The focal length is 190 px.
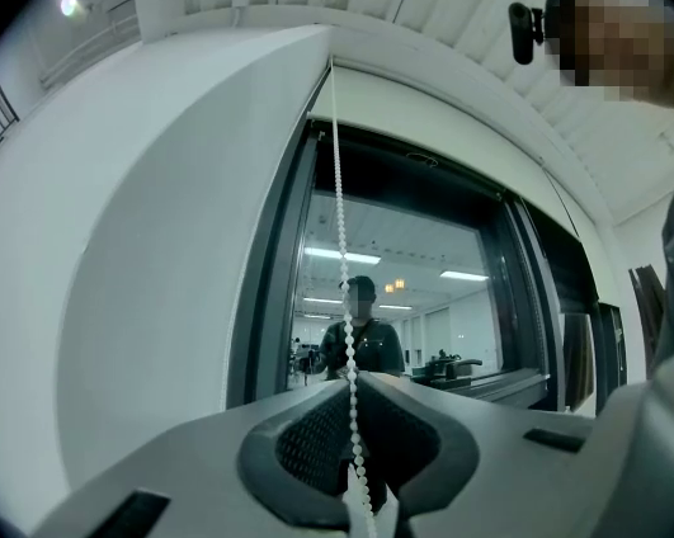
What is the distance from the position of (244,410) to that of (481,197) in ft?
3.081

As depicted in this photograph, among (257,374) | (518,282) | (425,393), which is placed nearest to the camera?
(425,393)

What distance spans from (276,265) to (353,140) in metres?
0.476

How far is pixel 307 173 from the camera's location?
0.453 metres

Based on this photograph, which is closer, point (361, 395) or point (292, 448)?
point (292, 448)

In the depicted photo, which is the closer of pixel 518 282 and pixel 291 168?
pixel 291 168

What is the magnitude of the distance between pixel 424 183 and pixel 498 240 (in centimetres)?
41.5

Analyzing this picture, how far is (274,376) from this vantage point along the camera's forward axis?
0.892ft

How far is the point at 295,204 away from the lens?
0.406 m

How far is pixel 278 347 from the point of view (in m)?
0.291

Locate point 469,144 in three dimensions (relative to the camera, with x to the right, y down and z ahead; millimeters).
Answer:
(539, -538, 627)

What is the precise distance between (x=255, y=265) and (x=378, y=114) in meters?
0.620

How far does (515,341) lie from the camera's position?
1.714 feet

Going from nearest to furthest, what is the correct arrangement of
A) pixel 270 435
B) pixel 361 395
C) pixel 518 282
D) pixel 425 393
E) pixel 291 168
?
1. pixel 270 435
2. pixel 425 393
3. pixel 361 395
4. pixel 291 168
5. pixel 518 282

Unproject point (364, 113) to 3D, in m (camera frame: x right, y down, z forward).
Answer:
(0.082, -0.503, 0.526)

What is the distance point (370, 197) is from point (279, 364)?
2.092 feet

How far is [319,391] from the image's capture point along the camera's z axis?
82 millimetres

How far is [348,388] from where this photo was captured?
0.092 m

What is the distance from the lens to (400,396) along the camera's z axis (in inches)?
2.75

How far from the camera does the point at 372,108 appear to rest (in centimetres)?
55.3

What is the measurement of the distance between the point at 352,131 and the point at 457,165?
404 mm

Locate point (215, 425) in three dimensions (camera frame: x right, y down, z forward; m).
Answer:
(-0.043, 0.053, 0.048)

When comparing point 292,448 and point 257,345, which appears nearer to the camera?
point 292,448
